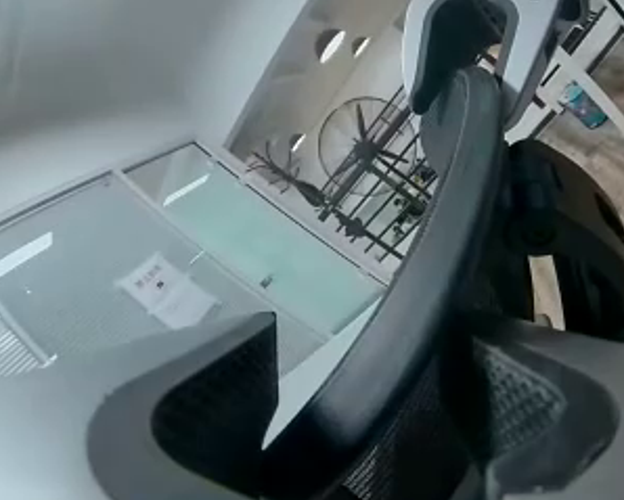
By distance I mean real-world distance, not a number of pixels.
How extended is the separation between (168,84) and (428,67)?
3396mm

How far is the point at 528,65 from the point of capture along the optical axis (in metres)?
0.128

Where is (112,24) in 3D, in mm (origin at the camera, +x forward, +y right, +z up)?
(2131, -1885, 1842)

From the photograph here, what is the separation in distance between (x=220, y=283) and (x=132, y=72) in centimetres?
236.8

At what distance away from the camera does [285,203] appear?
9.489 feet

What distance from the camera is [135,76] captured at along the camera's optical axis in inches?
105.44

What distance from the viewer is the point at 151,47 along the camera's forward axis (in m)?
2.599

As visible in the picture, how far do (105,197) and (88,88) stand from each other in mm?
1244

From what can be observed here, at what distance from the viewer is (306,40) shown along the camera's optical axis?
4.748 meters

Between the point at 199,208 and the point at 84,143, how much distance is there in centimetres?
96.5

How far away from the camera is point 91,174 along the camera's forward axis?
1851mm

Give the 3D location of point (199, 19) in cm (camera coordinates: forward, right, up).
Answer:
(230.1, -110.2, 198.8)

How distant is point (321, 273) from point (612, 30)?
316.3 cm

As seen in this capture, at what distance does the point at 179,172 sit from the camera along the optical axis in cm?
245.6

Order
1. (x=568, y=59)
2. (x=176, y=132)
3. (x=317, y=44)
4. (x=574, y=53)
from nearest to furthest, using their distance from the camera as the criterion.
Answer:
(x=568, y=59) < (x=574, y=53) < (x=176, y=132) < (x=317, y=44)

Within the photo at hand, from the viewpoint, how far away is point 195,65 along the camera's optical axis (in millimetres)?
2535

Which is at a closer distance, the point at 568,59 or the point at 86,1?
the point at 568,59

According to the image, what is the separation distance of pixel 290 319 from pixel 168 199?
3.926 ft

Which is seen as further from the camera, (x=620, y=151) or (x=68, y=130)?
(x=68, y=130)

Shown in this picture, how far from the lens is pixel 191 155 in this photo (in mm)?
2655

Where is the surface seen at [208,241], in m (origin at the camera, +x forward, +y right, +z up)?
(2.257, -0.732, 0.041)

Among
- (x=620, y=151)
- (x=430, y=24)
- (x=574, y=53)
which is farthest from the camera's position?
(x=574, y=53)
